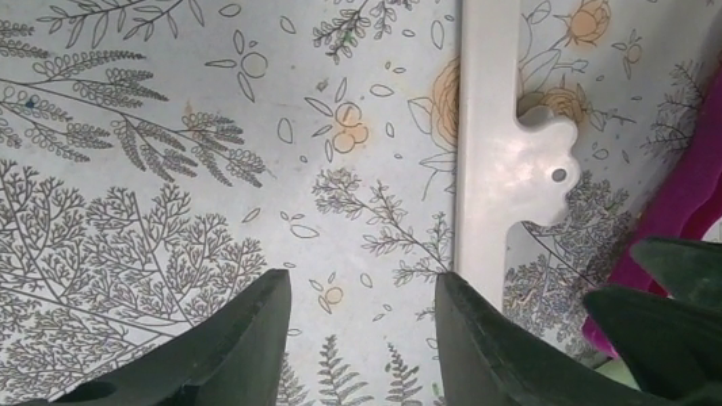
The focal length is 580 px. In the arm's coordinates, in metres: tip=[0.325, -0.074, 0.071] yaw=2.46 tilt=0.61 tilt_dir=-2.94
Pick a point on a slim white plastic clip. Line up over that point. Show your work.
Slim white plastic clip: pixel (491, 146)
Spot straight below the gripper: (289, 192)
Offset right in the image ≈ 0.074 m
Offset up in the image ≈ 0.011 m
Image right, in the arm's axes = (cos(yaw), sin(yaw)) = (cos(2.46), sin(2.46)) = (-0.777, 0.630)
Image up, in the arm's axes = (-sin(yaw), cos(yaw)) = (-0.630, -0.777)
Move = offset right * image right + offset up * image up = 0.074 * (-0.777, 0.630) + 0.011 * (-0.630, -0.777) = (-0.064, 0.038) m
New position = tip + move = (0.325, -0.074) + (-0.064, 0.038) = (0.261, -0.036) m
Distance to move = sqrt((-0.064)^2 + 0.038^2) = 0.074 m
Already lined up (within 0.02 m)? 0.074 >= 0.02, so no
